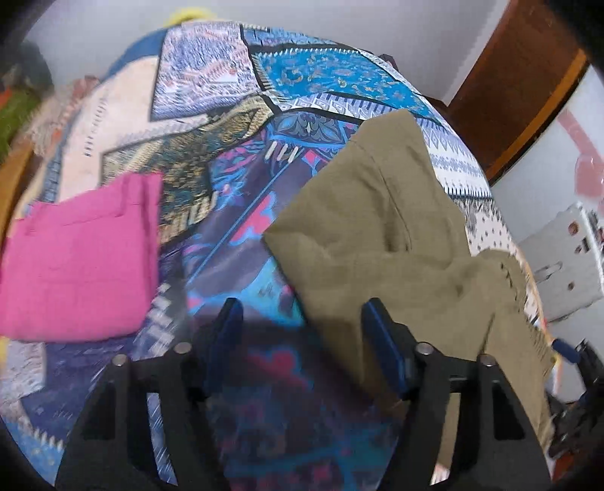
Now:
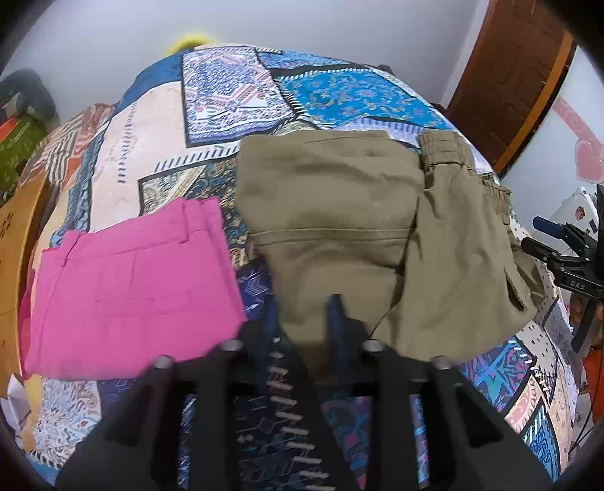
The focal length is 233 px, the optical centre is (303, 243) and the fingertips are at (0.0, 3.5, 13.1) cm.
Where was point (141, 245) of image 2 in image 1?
[85, 218]
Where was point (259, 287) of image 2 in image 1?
[174, 265]
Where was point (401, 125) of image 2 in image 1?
[368, 104]
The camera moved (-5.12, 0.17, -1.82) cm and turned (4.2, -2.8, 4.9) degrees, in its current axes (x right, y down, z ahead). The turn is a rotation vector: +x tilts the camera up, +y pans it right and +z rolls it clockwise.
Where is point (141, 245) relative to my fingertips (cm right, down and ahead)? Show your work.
In image 1: (85, 218)
Lens distortion: too large to triangulate
Estimated depth ≈ 17.7 cm
Right of the camera ≈ -14.9 cm
Down from the camera ≈ 0.2 cm
From the fingertips = (right, down, depth) - fingertips = (-14.9, 0.2, 17.7) - (0.0, 3.5, 13.1) = (-14.9, -3.3, 4.6) cm
Is that point where the fingertips would close? no
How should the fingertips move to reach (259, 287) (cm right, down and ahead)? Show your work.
In image 1: (174, 265)
Lens distortion: too large to triangulate
Estimated depth ≈ 17.1 cm
Right of the camera = (x - centre x) * depth / focal length = (259 - 303) * 17.1 / 233 = -3.2 cm
Down from the camera = (y - centre y) * depth / focal length = (287 - 243) * 17.1 / 233 = 3.2 cm
From the fingertips = (right, down, depth) - fingertips = (-3.2, 3.2, 17.1) - (0.0, 3.5, 13.1) = (-3.2, -0.3, 4.0) cm
Is that point where the fingertips would close? no
